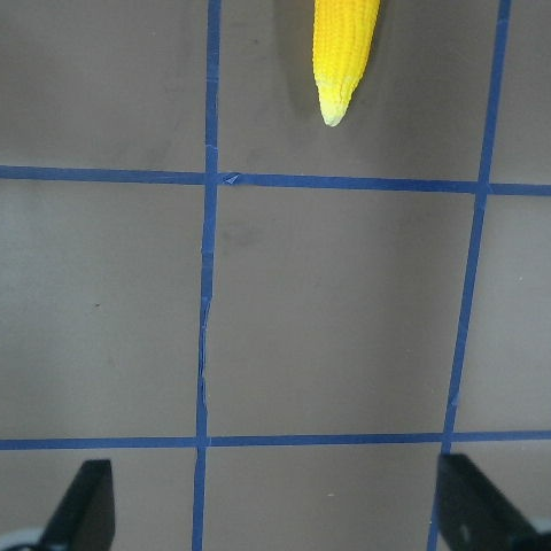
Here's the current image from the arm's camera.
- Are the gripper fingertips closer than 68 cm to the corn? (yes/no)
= yes
